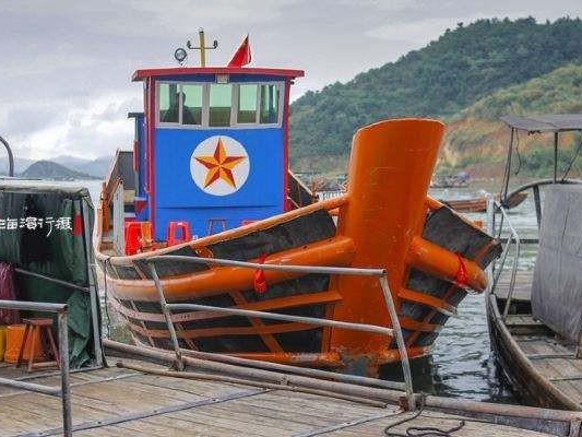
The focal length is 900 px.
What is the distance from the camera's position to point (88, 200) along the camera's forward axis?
7.99m

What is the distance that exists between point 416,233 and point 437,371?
486 centimetres

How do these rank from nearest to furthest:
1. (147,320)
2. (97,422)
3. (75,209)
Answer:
(97,422)
(75,209)
(147,320)

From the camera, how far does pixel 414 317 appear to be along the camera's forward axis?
10859 millimetres

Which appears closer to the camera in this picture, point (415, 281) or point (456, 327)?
point (415, 281)

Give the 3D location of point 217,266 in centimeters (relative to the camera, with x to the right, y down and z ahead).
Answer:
(-80, 52, 988)

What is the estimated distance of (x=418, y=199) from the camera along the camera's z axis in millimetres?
9454

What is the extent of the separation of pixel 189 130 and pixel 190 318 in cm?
337

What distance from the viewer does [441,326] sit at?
11817mm

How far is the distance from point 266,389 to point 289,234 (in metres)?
2.83

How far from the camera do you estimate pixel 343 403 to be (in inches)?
263

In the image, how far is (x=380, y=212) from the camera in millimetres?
9401

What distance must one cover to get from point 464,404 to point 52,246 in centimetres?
418

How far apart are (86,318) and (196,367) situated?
108 cm

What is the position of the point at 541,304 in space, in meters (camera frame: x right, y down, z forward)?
(3.26, 1.12, 11.72)

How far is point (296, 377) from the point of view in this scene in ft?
23.8

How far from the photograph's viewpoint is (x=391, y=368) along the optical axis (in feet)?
37.3

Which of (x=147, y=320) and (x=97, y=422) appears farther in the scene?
(x=147, y=320)

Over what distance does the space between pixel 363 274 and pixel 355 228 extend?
329 centimetres

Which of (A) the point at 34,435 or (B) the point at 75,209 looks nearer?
(A) the point at 34,435

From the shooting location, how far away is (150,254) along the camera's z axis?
10.5m

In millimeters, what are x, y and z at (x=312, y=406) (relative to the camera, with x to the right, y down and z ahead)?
(159, 1374, 6570)

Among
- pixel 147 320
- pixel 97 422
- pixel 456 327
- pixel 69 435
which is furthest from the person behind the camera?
pixel 456 327
